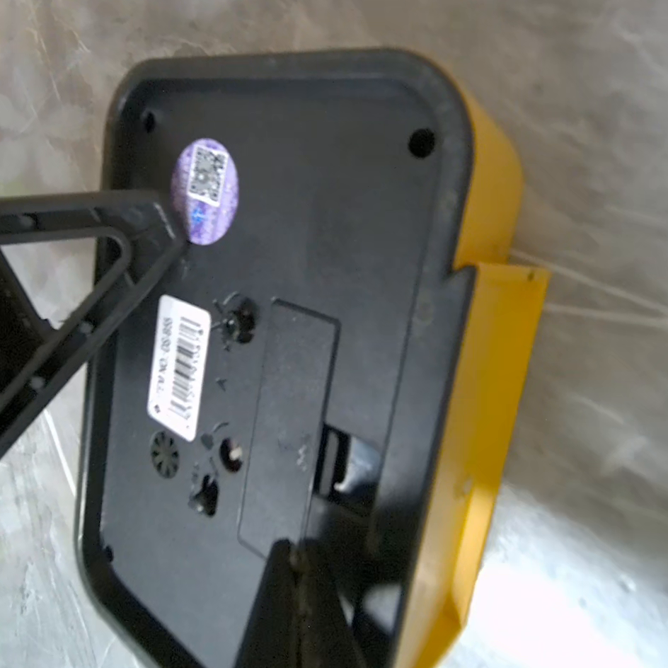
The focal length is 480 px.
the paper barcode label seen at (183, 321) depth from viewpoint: 12.0 cm
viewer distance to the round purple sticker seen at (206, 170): 11.3 cm
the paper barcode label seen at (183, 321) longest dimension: 3.2 cm
